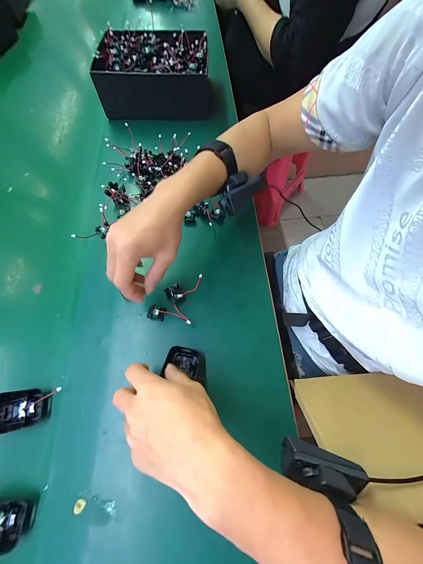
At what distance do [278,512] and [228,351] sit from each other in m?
0.190

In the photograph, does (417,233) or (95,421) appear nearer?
(417,233)

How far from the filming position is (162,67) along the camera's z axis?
51.1 cm

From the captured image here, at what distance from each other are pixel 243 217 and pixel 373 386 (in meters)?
0.338

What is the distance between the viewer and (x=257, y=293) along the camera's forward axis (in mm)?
374

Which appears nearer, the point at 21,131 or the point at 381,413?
the point at 381,413

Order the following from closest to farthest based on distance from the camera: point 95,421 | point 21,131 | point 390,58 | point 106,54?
point 390,58
point 95,421
point 106,54
point 21,131

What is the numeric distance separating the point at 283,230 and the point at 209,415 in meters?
1.169

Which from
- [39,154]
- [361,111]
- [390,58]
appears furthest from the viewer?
[39,154]

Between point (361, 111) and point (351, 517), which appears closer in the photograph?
point (351, 517)

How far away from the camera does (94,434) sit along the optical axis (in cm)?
28.4

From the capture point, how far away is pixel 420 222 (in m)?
0.212

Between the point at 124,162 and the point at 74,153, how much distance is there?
28.7cm

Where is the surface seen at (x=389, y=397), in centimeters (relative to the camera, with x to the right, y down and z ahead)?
(25.2, 16.3, 31.8)

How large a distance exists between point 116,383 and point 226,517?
0.207 m

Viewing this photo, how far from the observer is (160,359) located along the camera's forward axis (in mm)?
321

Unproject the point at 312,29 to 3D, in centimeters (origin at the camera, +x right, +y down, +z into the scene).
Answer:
(23.8, -59.5, 53.9)

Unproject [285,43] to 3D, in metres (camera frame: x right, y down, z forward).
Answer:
(0.179, -0.569, 0.547)

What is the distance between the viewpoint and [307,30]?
0.538m

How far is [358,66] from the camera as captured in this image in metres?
0.230

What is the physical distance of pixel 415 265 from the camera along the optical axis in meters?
0.232

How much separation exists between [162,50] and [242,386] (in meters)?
0.722

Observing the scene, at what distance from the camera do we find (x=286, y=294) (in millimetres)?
448
